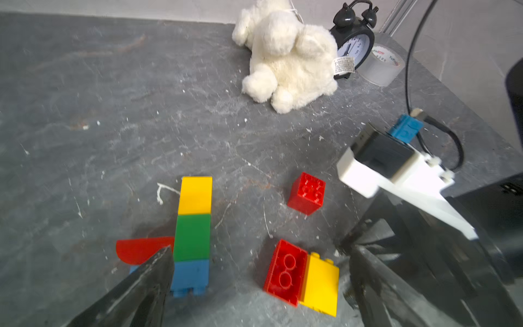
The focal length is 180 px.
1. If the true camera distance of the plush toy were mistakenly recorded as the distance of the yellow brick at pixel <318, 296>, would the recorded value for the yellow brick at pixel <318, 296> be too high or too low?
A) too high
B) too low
A
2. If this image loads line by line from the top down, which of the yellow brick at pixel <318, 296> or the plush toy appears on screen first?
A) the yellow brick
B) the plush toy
B
